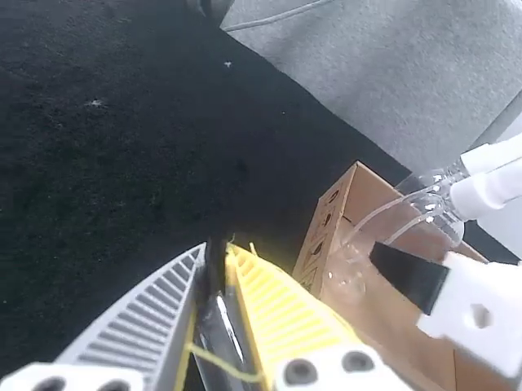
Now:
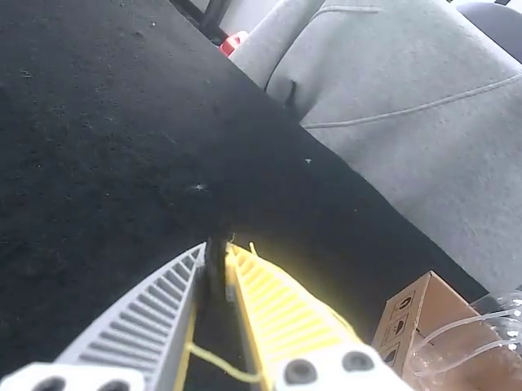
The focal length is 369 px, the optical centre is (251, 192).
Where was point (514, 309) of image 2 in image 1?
[433, 185]
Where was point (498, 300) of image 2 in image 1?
[420, 178]
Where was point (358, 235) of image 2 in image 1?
[288, 138]
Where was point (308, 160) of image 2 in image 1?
[229, 64]
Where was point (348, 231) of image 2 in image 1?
[277, 135]
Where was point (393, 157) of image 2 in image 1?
[322, 53]
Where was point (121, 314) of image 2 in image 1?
on the gripper
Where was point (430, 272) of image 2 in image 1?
[356, 163]
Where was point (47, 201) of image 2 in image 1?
out of view
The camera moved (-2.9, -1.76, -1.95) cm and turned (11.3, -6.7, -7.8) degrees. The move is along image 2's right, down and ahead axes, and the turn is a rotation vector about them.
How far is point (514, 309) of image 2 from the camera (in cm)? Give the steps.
Match in image 1: (433, 185)
Lens distortion: small
Without the rotation = (433, 185) rotated by (-11.3, 6.7, 7.8) degrees = (489, 291)
Shift in x = 489 − 514 = -25 px
Pixels from centre = 489 − 251 = 238 px
Depth = (focal length × move right − pixels from centre × move ahead) / shift = (369 × (-2.9) − 238 × (-1.95)) / (-25) = (-1070.1 − (-464.1)) / (-25) = -606 / (-25) = 24.2 cm
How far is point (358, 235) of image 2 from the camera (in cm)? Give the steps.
Match in image 1: (288, 138)
Lens distortion: small
Without the rotation = (288, 138) rotated by (-11.3, 6.7, 7.8) degrees = (334, 219)
Shift in x = 334 − 358 = -24 px
Pixels from centre = 334 − 251 = 83 px
Depth = (focal length × move right − pixels from centre × move ahead) / shift = (369 × (-2.9) − 83 × (-1.95)) / (-24) = (-1070.1 − (-161.85)) / (-24) = -908.25 / (-24) = 37.8 cm
